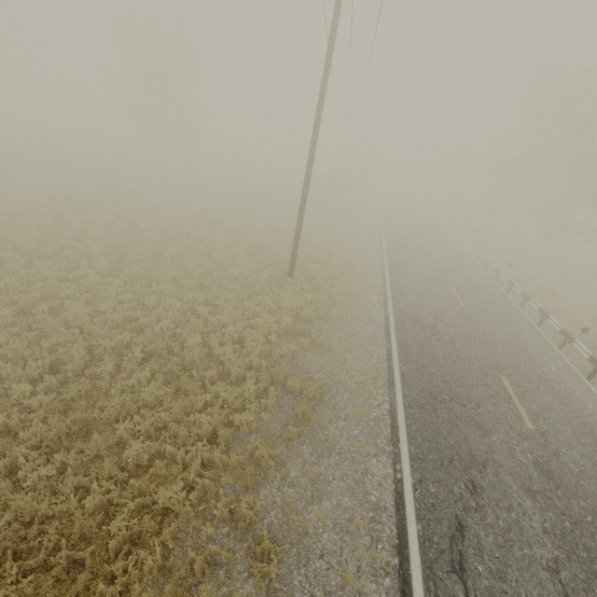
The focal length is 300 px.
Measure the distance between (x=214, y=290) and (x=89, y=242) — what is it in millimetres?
6519

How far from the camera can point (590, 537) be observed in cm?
589

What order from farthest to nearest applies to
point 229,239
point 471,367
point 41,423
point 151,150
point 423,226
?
point 151,150
point 423,226
point 229,239
point 471,367
point 41,423

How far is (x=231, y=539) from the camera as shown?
16.5 ft

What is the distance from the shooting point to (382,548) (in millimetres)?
5289

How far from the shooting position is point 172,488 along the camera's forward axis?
16.4ft

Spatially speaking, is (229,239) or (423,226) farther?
(423,226)

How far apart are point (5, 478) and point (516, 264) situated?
28802 millimetres

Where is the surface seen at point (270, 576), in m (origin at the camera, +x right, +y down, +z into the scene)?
(-0.45, 4.38, 4.69)

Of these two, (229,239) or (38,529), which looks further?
(229,239)

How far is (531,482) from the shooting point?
6.73m

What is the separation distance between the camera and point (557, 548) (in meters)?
5.60

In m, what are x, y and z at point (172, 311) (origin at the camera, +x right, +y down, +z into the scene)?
(-4.41, 0.44, 10.41)

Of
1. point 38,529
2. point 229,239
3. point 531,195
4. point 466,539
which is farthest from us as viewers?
point 531,195

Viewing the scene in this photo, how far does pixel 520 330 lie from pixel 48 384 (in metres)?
17.2

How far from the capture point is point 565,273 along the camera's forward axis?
24562 millimetres

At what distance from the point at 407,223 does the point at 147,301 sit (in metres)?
26.9

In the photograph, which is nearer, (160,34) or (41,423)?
(41,423)

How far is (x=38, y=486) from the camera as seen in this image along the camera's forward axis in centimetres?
517

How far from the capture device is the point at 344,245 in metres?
19.7

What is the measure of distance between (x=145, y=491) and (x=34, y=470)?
200 cm
